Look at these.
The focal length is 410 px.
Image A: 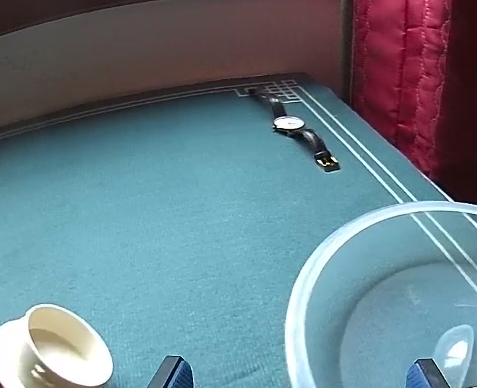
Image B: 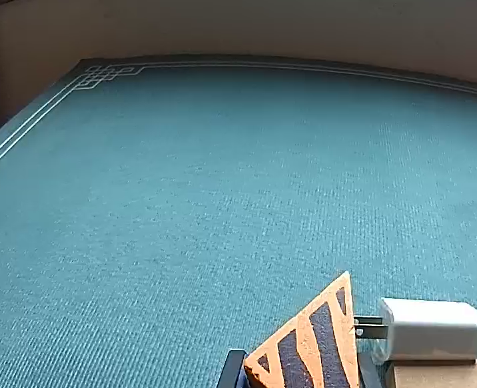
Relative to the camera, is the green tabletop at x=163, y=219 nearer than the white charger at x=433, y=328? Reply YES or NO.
NO.

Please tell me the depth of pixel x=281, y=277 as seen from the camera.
~8.2 inches.

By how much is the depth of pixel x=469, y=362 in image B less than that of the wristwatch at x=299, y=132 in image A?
9.9 inches.

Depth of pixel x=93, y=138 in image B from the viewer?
~13.6 inches.

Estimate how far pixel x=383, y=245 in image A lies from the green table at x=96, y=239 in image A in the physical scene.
~8.0 inches.

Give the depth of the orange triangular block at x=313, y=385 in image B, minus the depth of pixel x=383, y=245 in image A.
-6.4 inches.

